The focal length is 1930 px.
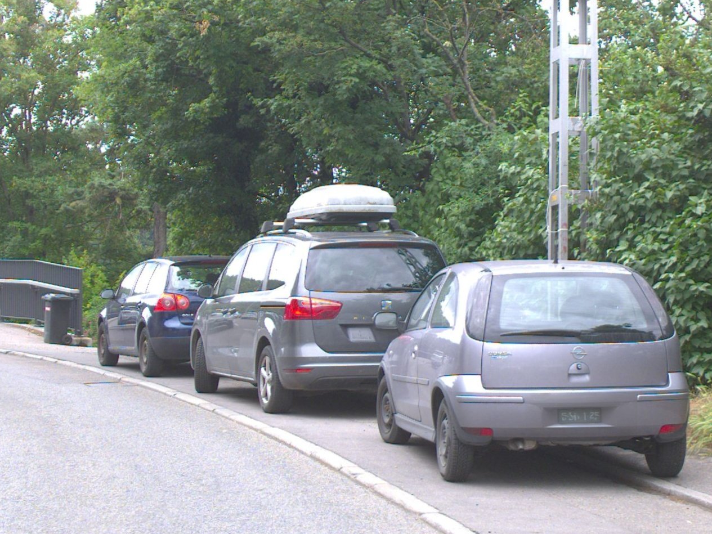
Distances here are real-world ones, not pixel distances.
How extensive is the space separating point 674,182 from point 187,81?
12501 millimetres

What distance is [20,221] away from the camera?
167 ft

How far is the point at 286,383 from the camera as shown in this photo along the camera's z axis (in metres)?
18.0

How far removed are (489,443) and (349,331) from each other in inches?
208

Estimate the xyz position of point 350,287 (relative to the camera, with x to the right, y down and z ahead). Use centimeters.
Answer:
(-5, 18, 1749)

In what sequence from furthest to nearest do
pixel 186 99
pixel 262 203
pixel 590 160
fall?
pixel 262 203, pixel 186 99, pixel 590 160

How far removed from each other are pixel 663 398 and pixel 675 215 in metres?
3.89

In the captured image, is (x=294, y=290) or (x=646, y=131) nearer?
(x=646, y=131)

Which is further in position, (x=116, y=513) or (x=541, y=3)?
(x=541, y=3)

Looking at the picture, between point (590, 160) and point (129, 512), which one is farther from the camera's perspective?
point (590, 160)

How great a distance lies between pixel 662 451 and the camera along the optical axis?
12720 millimetres

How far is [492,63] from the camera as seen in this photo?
23.8 m

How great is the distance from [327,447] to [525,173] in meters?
4.30

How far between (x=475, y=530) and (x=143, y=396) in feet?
36.3

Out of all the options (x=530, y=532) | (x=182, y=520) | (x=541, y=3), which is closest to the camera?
(x=530, y=532)

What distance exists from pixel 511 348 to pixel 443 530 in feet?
6.19

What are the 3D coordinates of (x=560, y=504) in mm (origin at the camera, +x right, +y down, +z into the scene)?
(1232, 1421, 11620)

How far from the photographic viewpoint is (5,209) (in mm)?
51116

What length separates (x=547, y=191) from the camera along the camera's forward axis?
17.9 m

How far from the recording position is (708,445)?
14.2 meters

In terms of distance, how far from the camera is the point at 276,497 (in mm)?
12168

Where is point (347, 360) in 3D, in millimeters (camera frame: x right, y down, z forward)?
(-74, 837, 17332)

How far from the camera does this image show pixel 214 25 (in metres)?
24.1
